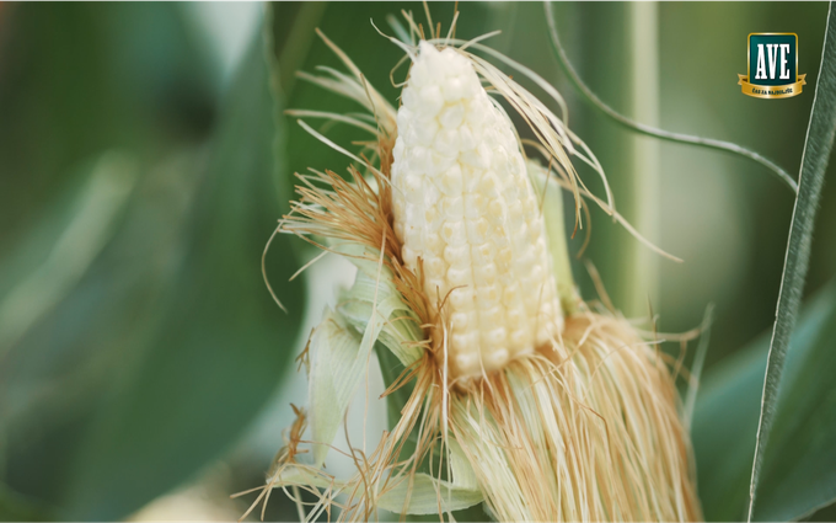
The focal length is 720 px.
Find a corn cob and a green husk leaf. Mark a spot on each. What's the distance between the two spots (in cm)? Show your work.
Corn cob: at (471, 217), depth: about 20.5 cm
Green husk leaf: at (331, 379), depth: about 21.2 cm
Difference across the image: about 6.2 cm
Depth difference = 21.2 - 20.5 = 0.7 cm
Distance = sqrt(difference across the image^2 + depth difference^2) = sqrt(6.2^2 + 0.7^2) = 6.2 cm
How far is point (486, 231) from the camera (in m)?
0.207
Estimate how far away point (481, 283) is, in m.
0.213
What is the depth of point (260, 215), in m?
0.275
